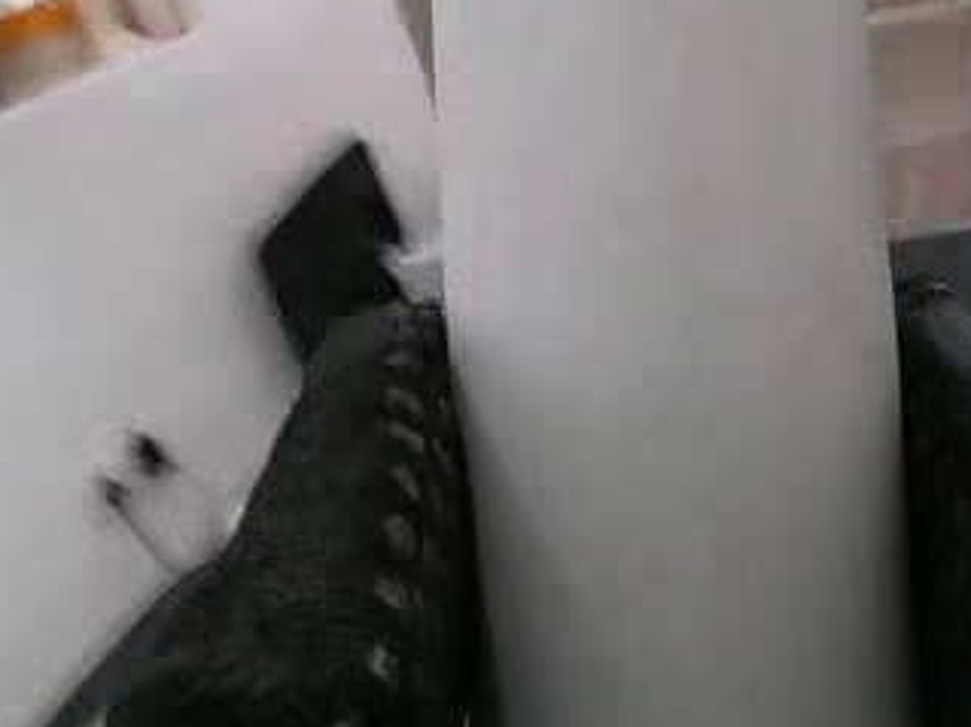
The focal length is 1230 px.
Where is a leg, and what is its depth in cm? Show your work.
Location: (662, 351)
Endpoints: (450, 327), (890, 306)
Span in the image = sqrt((890 - 450)^2 + (327 - 306)^2) = 441 px
Physical span ≈ 2.9 cm
Distance = focal length * physical span / span in the image = 1230 * 2.9 / 441 = 8.1 cm
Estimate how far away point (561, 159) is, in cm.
7.7
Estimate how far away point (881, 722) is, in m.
0.077
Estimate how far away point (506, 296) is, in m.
0.080
